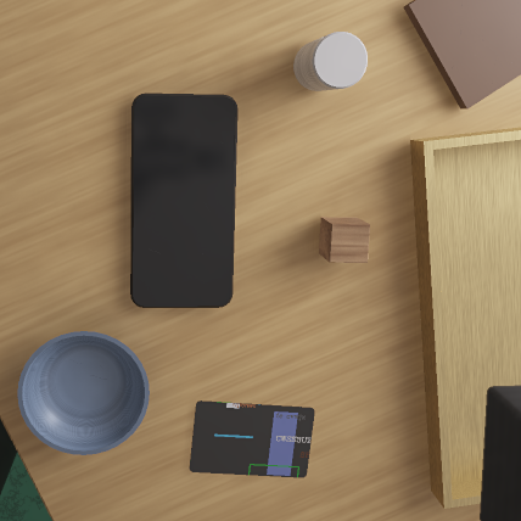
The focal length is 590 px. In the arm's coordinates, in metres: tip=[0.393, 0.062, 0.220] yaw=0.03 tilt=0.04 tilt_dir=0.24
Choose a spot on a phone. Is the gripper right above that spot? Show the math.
Phone: pixel (183, 200)
Going straight down, the gripper lands at: (174, 202)
Error right in the picture: about 0.005 m
Error up in the picture: about 0.001 m
Picture right, in the arm's axes = (cos(yaw), sin(yaw)) = (cos(0.03), sin(0.03)) = (1.000, 0.030)
Picture up, in the arm's axes = (-sin(yaw), cos(yaw)) = (-0.030, 1.000)
Move = error right * picture right + error up * picture up = 0.005 * (1.000, 0.030) + 0.001 * (-0.030, 1.000) = (0.005, 0.001) m
Target = tip + move = (0.393, 0.062) + (0.005, 0.001) = (0.398, 0.063) m
Distance to move = sqrt(0.005^2 + 0.001^2) = 0.005 m
Lined up (within 0.02 m)? 0.005 < 0.02, so yes
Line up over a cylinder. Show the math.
Cylinder: pixel (331, 62)
Going straight down, the gripper lands at: (174, 202)
Error right in the picture: about 0.092 m
Error up in the picture: about 0.086 m
Picture right, in the arm's axes = (cos(yaw), sin(yaw)) = (cos(0.03), sin(0.03)) = (1.000, 0.030)
Picture up, in the arm's axes = (-sin(yaw), cos(yaw)) = (-0.030, 1.000)
Move = error right * picture right + error up * picture up = 0.092 * (1.000, 0.030) + 0.086 * (-0.030, 1.000) = (0.089, 0.089) m
Target = tip + move = (0.393, 0.062) + (0.089, 0.089) = (0.482, 0.151) m
Distance to move = sqrt(0.089^2 + 0.089^2) = 0.126 m
Lined up to begin with (within 0.02 m)? 0.126 >= 0.02, so no
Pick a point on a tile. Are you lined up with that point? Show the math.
Tile: pixel (479, 23)
Going straight down, the gripper lands at: (174, 202)
Error right in the picture: about 0.202 m
Error up in the picture: about 0.113 m
Picture right, in the arm's axes = (cos(yaw), sin(yaw)) = (cos(0.03), sin(0.03)) = (1.000, 0.030)
Picture up, in the arm's axes = (-sin(yaw), cos(yaw)) = (-0.030, 1.000)
Move = error right * picture right + error up * picture up = 0.202 * (1.000, 0.030) + 0.113 * (-0.030, 1.000) = (0.199, 0.119) m
Target = tip + move = (0.393, 0.062) + (0.199, 0.119) = (0.592, 0.181) m
Distance to move = sqrt(0.199^2 + 0.119^2) = 0.232 m
Lined up (within 0.02 m)? 0.232 >= 0.02, so no
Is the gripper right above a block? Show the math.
Block: pixel (343, 240)
Going straight down, the gripper lands at: (174, 202)
Error right in the picture: about 0.108 m
Error up in the picture: about -0.025 m
Picture right, in the arm's axes = (cos(yaw), sin(yaw)) = (cos(0.03), sin(0.03)) = (1.000, 0.030)
Picture up, in the arm's axes = (-sin(yaw), cos(yaw)) = (-0.030, 1.000)
Move = error right * picture right + error up * picture up = 0.108 * (1.000, 0.030) + (-0.025) * (-0.030, 1.000) = (0.109, -0.022) m
Target = tip + move = (0.393, 0.062) + (0.109, -0.022) = (0.502, 0.040) m
Distance to move = sqrt(0.109^2 + (-0.022)^2) = 0.111 m
Lined up (within 0.02 m)? 0.111 >= 0.02, so no
